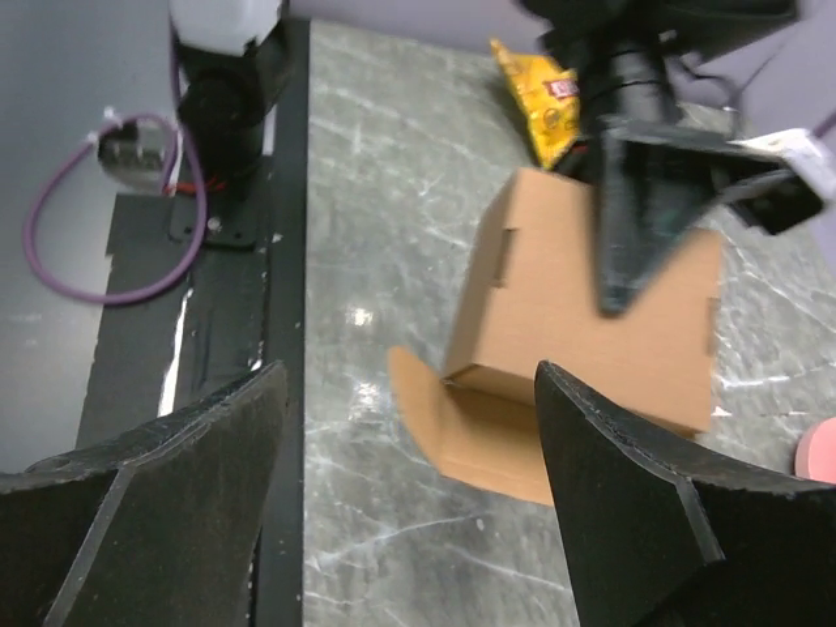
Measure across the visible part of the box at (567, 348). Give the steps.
Real size ≈ 12.2 cm
Opposite edges: (459, 309), (709, 400)
Size in pixels = √((709 - 459)² + (400 - 309)²) = 266 px
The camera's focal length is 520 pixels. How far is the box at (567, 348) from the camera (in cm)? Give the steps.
Distance from the camera = focal length × real size / size in pixels = 520 × 12.2 / 266 = 23.8 cm
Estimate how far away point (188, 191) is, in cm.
45.1
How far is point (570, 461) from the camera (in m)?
0.112
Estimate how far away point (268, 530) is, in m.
0.356
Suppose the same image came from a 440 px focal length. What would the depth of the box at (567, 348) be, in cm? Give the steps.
Distance from the camera = focal length × real size / size in pixels = 440 × 12.2 / 266 = 20.2 cm
